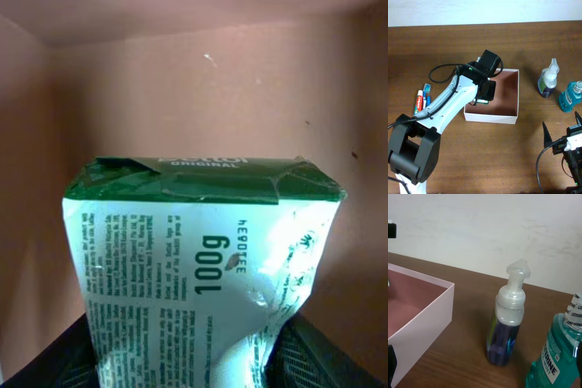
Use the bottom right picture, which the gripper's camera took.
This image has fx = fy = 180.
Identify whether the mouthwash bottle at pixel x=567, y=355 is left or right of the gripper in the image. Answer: right
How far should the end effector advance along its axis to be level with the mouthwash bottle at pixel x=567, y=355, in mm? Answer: 63
